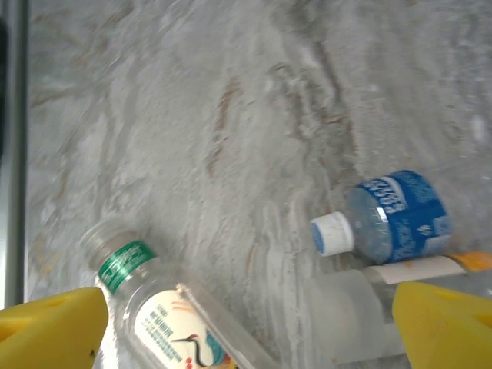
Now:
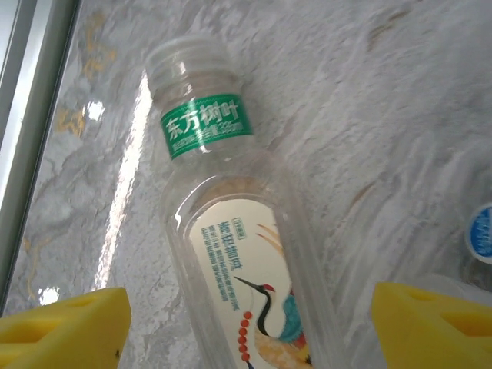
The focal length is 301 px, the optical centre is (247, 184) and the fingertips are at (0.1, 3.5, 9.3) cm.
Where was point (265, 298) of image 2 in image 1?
[194, 343]
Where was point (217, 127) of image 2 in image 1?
[131, 262]
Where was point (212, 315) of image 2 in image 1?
out of view
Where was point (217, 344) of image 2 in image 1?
out of view
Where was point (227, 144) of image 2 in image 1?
[141, 269]
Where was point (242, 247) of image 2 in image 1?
[168, 321]
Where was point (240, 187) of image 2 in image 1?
[154, 287]
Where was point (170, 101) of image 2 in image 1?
[99, 262]
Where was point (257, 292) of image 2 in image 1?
[188, 343]
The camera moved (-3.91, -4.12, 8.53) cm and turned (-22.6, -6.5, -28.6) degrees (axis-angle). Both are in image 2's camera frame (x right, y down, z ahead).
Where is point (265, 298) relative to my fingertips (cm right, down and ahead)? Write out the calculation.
In image 1: (194, 343)
Lens distortion: small
With the camera's turn undone = (194, 343) rotated by (22.6, 6.5, 28.6) degrees = (197, 184)
Parallax in y = 184 - 298 = -114 px
Pixels from centre = 184 - 184 = 0 px
Depth = (focal length * move down - pixels from centre * move ahead) / parallax = (301 * (-4.12) - 0 * 8.53) / (-114) = (-1240.12 - 0) / (-114) = -1240.12 / (-114) = 10.9 cm
Right of the camera = (x - centre x) * depth / focal length = (265 - 247) * 10.9 / 301 = 0.7 cm
Down from the camera = (y - centre y) * depth / focal length = (298 - 184) * 10.9 / 301 = 4.1 cm
From the fingertips = (right, down, depth) - fingertips = (0.7, 4.1, 10.9) - (0.1, 3.5, 9.3) = (0.6, 0.6, 1.6) cm
Would the fingertips close on that exact spot? maybe
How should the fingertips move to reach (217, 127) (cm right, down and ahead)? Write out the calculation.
In image 1: (131, 262)
Lens distortion: small
With the camera's turn undone = (131, 262) rotated by (22.6, 6.5, 28.6) degrees = (173, 90)
Parallax in x = 173 - 217 = -44 px
Pixels from centre = 173 - 247 = -74 px
Depth = (focal length * move right - pixels from centre * move ahead) / parallax = (301 * (-3.91) - (-74) * 8.53) / (-44) = (-1176.91 - (-631.22)) / (-44) = -545.69 / (-44) = 12.4 cm
Right of the camera = (x - centre x) * depth / focal length = (217 - 247) * 12.4 / 301 = -1.2 cm
Down from the camera = (y - centre y) * depth / focal length = (127 - 184) * 12.4 / 301 = -2.3 cm
From the fingertips = (right, down, depth) - fingertips = (-1.2, -2.3, 12.4) - (0.1, 3.5, 9.3) = (-1.3, -5.8, 3.1) cm
Would the fingertips close on that exact spot? no
